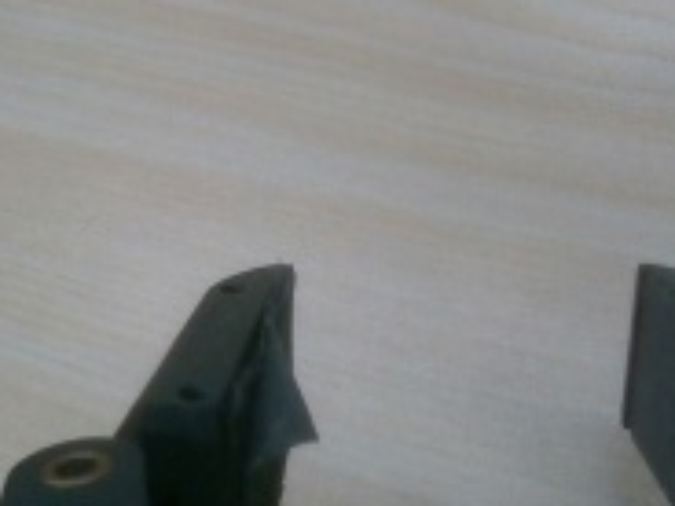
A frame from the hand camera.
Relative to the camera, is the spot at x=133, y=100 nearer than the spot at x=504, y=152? Nope.
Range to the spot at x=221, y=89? 184 mm.
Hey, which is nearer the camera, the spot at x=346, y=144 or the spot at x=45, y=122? The spot at x=346, y=144.
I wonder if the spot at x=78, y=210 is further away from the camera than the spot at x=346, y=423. Yep.
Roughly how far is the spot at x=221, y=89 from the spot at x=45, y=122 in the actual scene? 45 mm.
